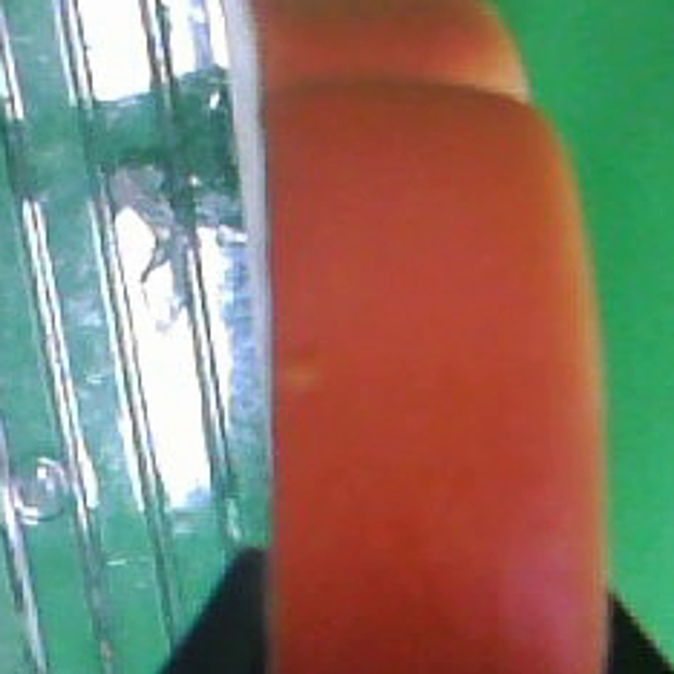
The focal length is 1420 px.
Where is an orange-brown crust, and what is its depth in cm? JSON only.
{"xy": [436, 517], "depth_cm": 7.3}
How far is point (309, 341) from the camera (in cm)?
7.5
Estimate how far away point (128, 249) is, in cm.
20.9
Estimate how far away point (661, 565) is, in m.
0.228
